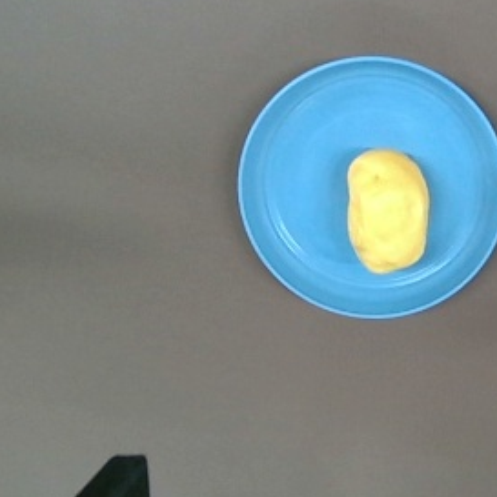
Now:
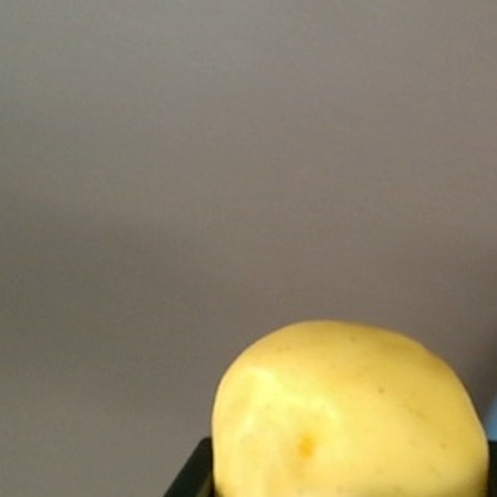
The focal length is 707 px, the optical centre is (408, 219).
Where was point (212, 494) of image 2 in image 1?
on the gripper
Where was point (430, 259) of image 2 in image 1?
[185, 64]
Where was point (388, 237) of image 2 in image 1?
[156, 52]
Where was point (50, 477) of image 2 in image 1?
out of view
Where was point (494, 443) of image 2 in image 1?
on the gripper
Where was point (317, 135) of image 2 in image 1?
out of view
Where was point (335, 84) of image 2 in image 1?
out of view
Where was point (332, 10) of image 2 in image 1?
out of view
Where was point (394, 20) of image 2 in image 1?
out of view
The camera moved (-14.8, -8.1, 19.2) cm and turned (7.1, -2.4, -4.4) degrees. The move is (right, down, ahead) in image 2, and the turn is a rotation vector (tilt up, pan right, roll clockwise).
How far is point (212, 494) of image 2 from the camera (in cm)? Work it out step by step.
In image 1: it moves with the camera, so can't triangulate
Depth by eye ≈ 13.9 cm
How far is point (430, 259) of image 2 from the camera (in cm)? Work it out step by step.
In image 1: (185, 64)
Lens distortion: small
With the camera's turn undone = (185, 64) rotated by (-7.1, 2.4, 4.4) degrees = (230, 140)
Shift in x = 230 - 430 = -200 px
Pixels from centre = 230 - 408 = -178 px
Depth = (focal length * move right - pixels from centre * move ahead) / shift = (707 * (-14.8) - (-178) * 19.2) / (-200) = (-10463.6 - (-3417.6)) / (-200) = -7046 / (-200) = 35.2 cm
